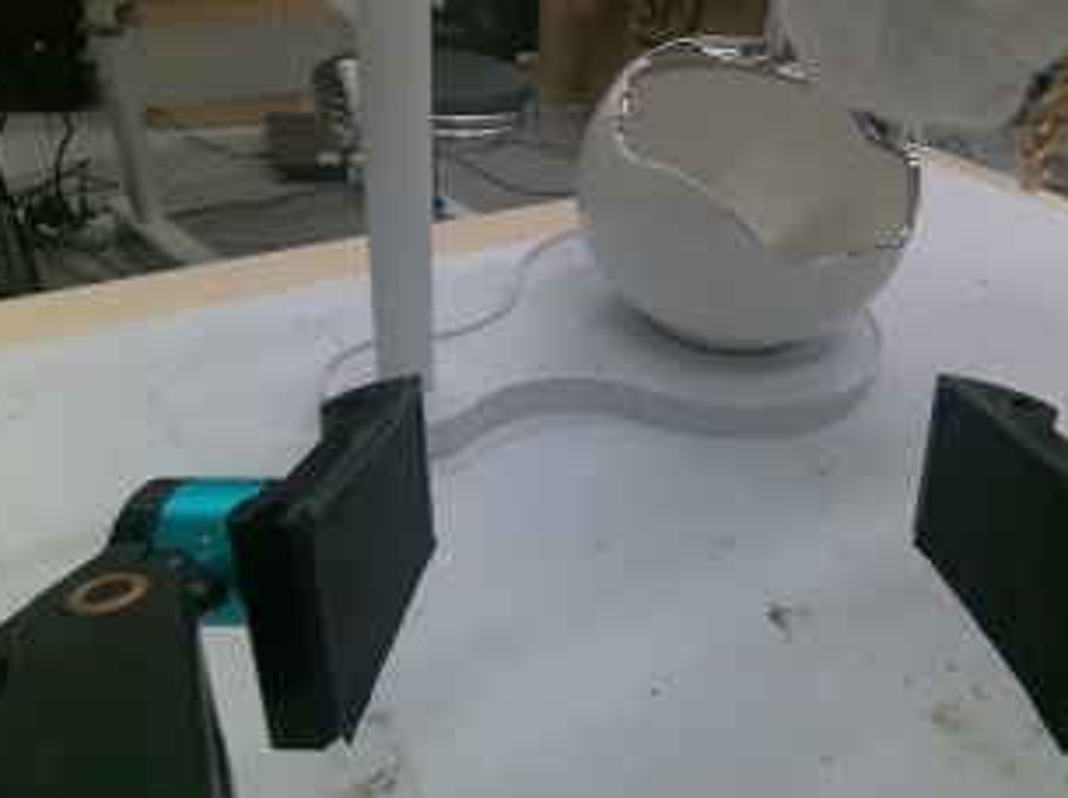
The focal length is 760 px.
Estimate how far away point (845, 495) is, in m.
0.274
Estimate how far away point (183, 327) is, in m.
0.302
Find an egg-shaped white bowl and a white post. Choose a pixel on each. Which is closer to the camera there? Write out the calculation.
Egg-shaped white bowl: pixel (747, 183), depth ≈ 34.9 cm
White post: pixel (393, 85), depth ≈ 20.4 cm
Compare the depths: 20.4 < 34.9
Answer: white post
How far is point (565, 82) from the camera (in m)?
2.631
